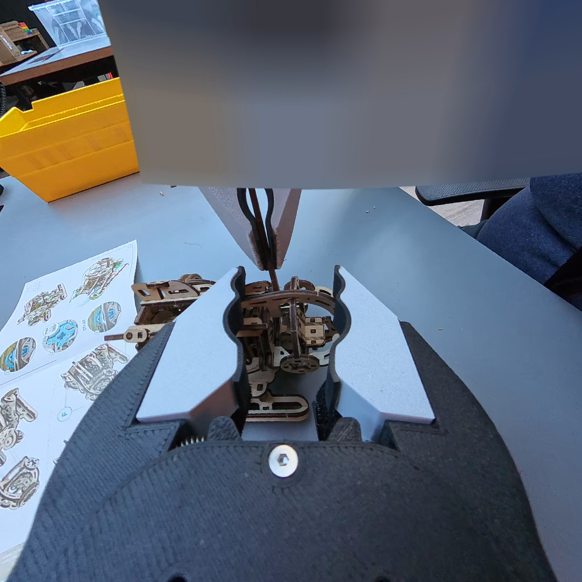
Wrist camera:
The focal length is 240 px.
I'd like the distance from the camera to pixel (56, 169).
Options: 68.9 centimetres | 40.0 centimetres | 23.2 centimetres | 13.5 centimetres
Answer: 40.0 centimetres
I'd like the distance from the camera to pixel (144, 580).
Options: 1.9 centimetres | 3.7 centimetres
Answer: 3.7 centimetres
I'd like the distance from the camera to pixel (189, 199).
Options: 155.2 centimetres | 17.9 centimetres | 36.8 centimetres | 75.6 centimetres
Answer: 36.8 centimetres
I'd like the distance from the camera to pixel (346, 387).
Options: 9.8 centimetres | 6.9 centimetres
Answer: 6.9 centimetres
